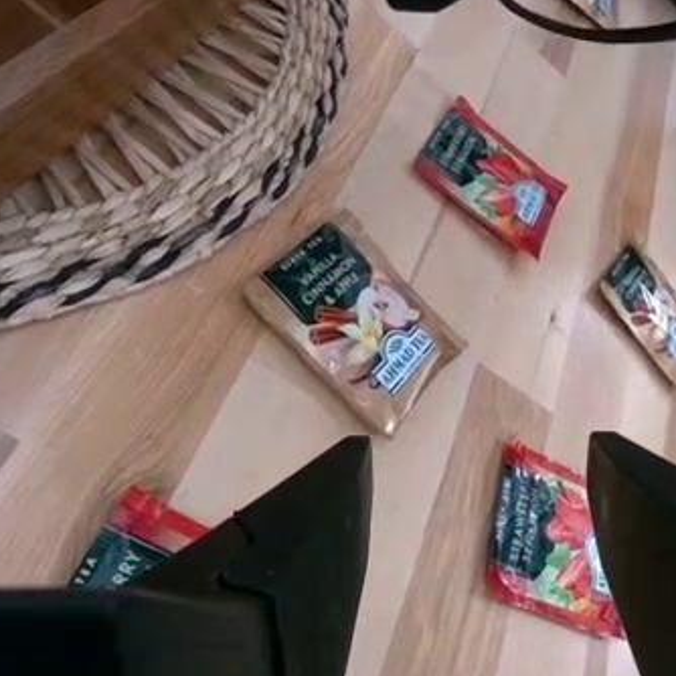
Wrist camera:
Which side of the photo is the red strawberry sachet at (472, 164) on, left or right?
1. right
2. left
1
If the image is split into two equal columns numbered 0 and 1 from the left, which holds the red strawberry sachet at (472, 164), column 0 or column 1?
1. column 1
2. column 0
1
